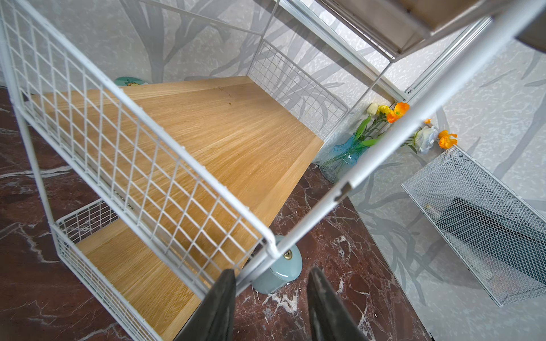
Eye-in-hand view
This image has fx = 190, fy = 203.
[request] What depth would a depth sensor at the camera report for the lid near (285, 268)?
[reply] 13.4 inches
[request] Need to know: does aligning with the lid near (285, 268) require a leftward move of the jaws?
[reply] nope
